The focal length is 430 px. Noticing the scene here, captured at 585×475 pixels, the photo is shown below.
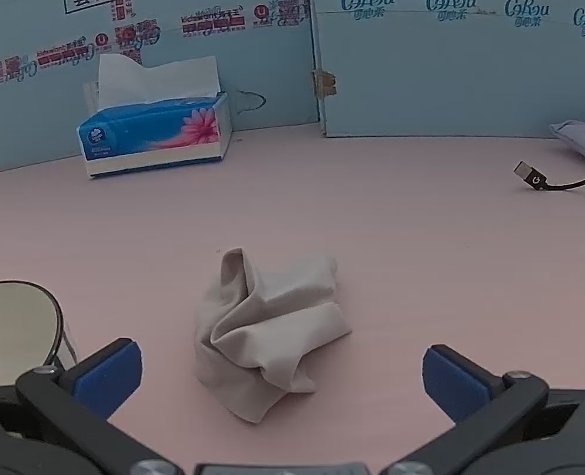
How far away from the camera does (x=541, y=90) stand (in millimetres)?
419

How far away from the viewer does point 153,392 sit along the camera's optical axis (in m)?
0.198

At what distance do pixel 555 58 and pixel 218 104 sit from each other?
0.381 metres

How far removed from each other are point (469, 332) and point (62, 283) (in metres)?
0.269

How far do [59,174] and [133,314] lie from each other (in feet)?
1.104

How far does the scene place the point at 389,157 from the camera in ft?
1.388

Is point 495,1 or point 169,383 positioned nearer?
point 169,383

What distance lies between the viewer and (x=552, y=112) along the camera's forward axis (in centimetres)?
43.0

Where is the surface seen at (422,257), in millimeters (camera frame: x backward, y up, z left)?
(-275, -13, -84)

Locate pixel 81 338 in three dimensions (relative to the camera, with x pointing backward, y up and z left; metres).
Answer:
(-0.233, -0.060, 0.124)

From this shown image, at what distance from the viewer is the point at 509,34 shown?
39.5 centimetres

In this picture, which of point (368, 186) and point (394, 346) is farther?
point (368, 186)

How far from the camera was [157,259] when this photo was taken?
0.990ft

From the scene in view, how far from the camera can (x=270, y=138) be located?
50.4 cm

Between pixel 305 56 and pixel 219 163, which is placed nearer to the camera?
pixel 219 163

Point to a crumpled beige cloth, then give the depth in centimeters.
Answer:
(270, 325), 18.8 centimeters

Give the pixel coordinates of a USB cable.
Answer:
(533, 178)

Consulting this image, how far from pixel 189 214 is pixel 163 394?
0.622 feet

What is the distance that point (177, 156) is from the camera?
442mm
